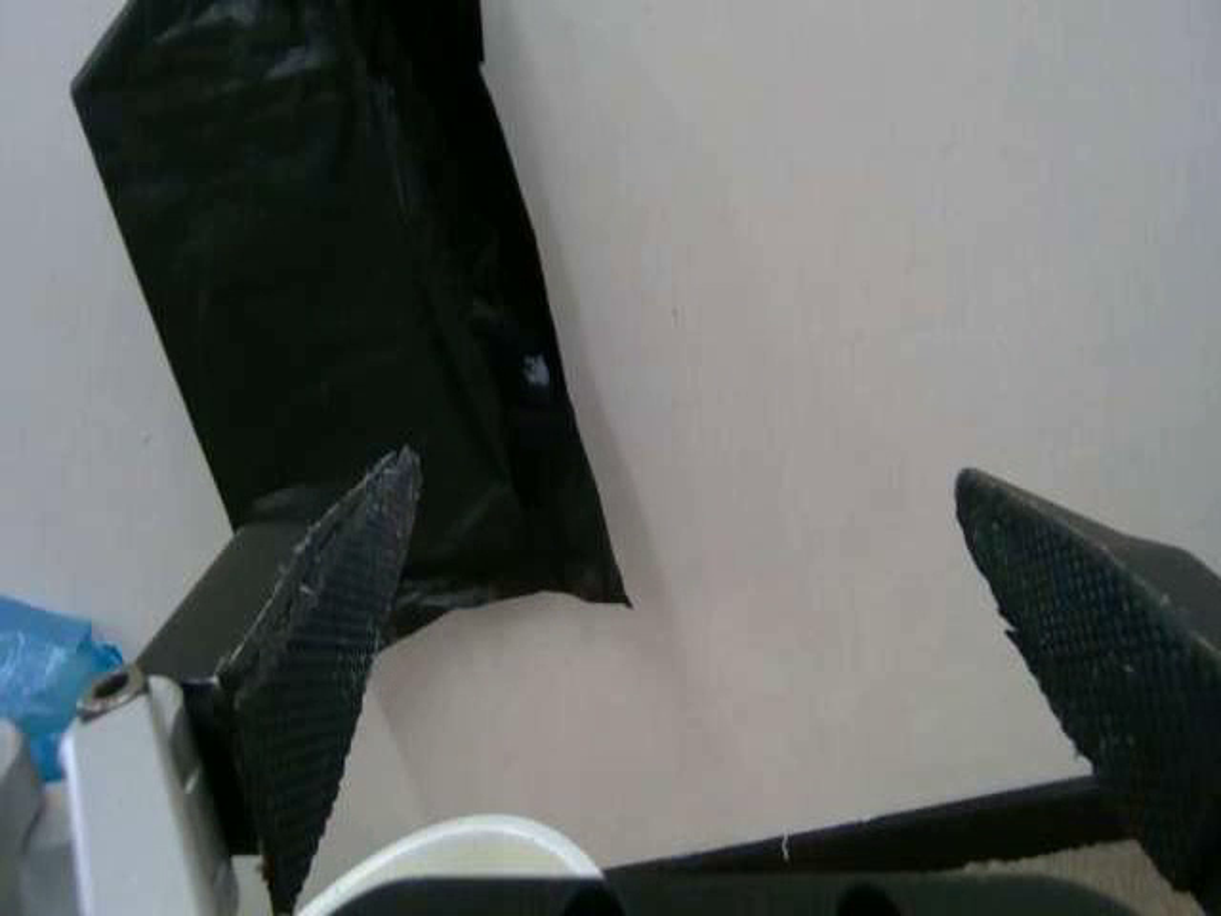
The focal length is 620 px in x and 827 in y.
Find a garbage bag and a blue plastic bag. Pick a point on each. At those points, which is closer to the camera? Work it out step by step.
Garbage bag: pixel (302, 153), depth ≈ 43.9 cm
Blue plastic bag: pixel (52, 657), depth ≈ 60.5 cm
Comparison: 43.9 < 60.5
Closer: garbage bag
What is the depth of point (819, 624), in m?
0.522
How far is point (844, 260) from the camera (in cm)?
45.2
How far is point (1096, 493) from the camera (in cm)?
46.6
